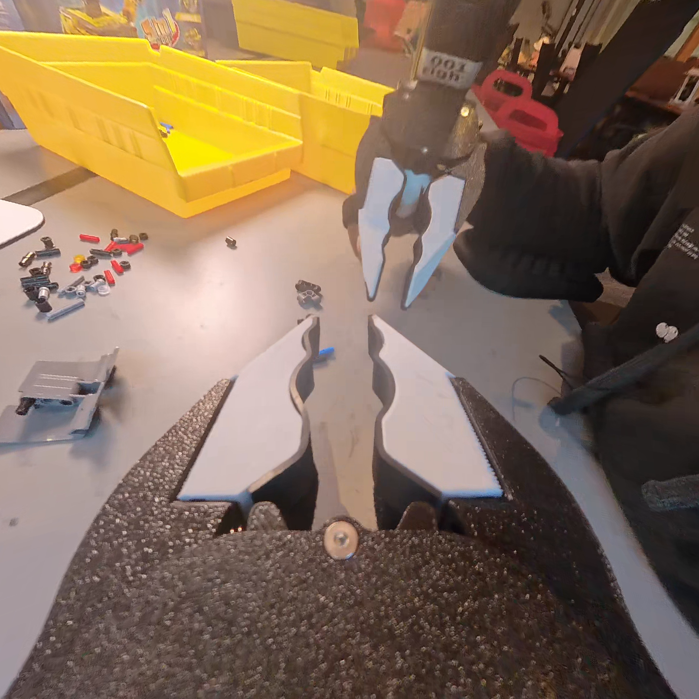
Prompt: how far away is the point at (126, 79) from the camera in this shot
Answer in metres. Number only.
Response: 0.442

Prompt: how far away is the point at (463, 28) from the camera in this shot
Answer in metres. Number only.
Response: 0.166

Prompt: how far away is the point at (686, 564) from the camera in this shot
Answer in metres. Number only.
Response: 0.155

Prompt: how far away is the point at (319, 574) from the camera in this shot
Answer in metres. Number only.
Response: 0.048

